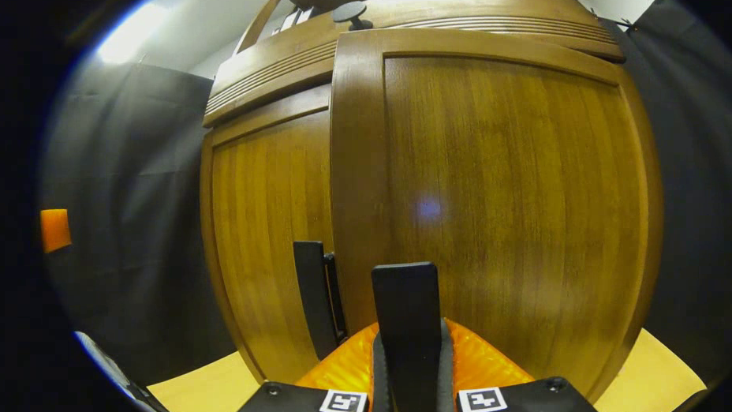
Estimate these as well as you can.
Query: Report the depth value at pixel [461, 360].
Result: It's about 3.3 in away.
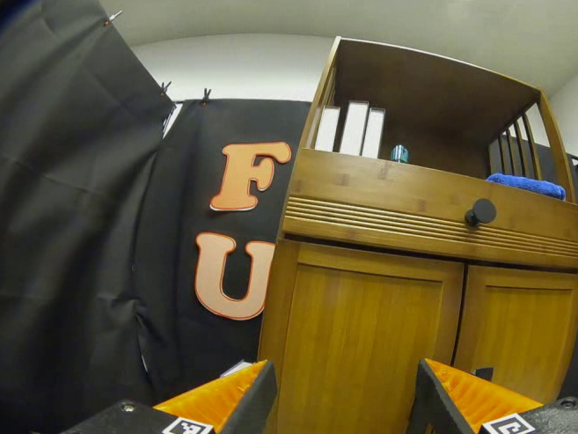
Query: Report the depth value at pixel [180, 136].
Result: It's about 45.6 in away.
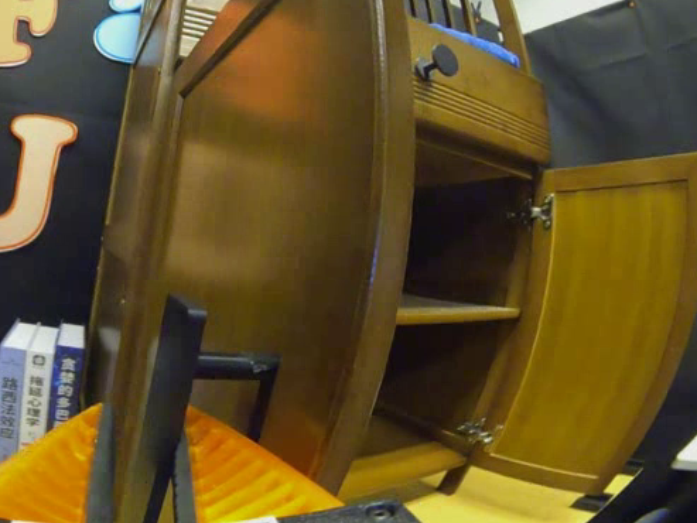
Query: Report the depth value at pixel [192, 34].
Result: It's about 12.9 in away.
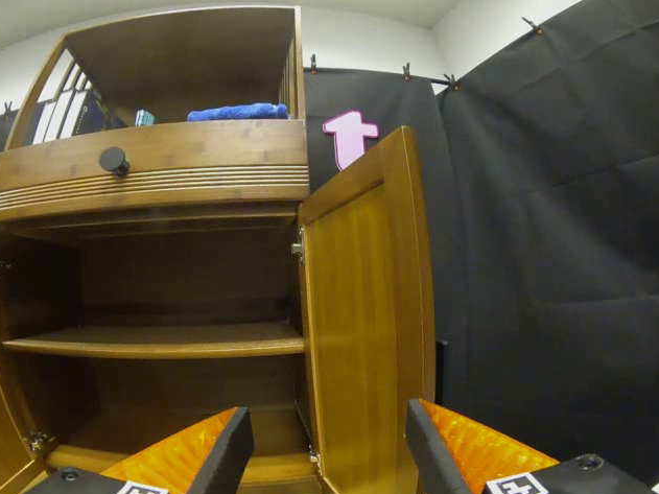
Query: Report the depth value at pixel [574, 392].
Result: It's about 27.1 in away.
